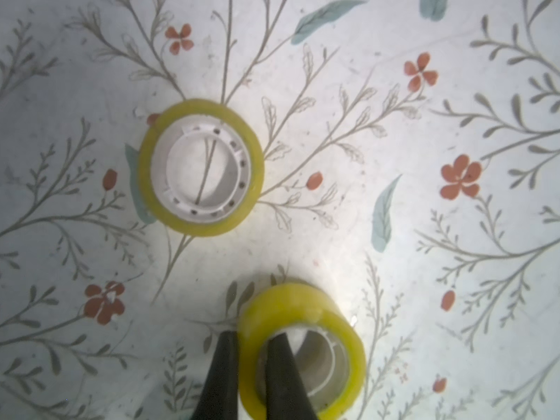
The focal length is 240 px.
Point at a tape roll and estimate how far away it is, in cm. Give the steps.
Location: (197, 118)
Edges: (164, 223), (236, 114)
Span in pixels = √((236 - 164)² + (223 - 114)²) = 131 px
Real span ≈ 5.3 cm
Distance = focal length · real span / span in pixels = 240 · 5.3 / 131 = 9.7 cm
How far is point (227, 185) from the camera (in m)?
0.101
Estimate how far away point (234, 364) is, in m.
0.076
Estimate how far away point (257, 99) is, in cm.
9.9
